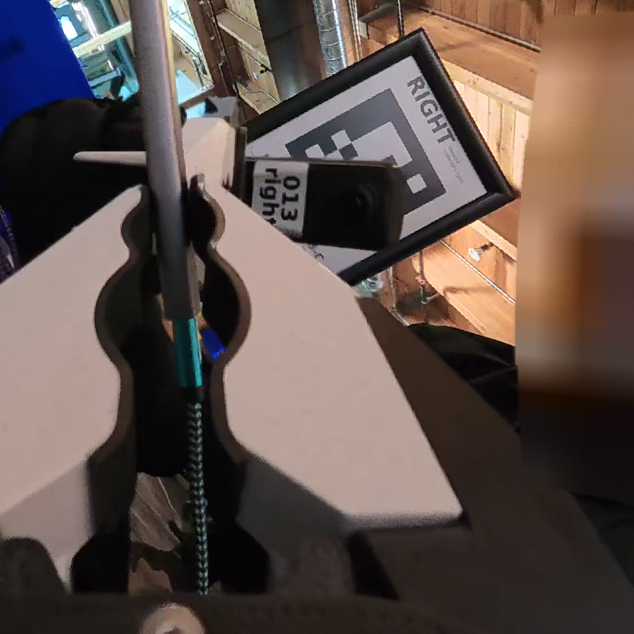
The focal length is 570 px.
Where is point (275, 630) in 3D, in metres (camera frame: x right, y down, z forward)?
(-0.004, 0.027, 0.054)

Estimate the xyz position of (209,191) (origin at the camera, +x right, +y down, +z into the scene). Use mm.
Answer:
(-23, -28, 120)

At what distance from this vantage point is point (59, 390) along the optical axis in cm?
7.4

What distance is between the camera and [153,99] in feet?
0.37

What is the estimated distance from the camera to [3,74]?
27.6cm

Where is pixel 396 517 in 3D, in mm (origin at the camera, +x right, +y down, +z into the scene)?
(7, 21, 70)

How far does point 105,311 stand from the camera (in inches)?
3.46

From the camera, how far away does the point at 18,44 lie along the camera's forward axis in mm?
269

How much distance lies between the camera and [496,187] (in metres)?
0.78

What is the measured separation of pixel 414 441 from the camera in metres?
0.08

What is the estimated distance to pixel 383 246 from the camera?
0.30 metres

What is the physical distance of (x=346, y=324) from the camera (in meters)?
0.09
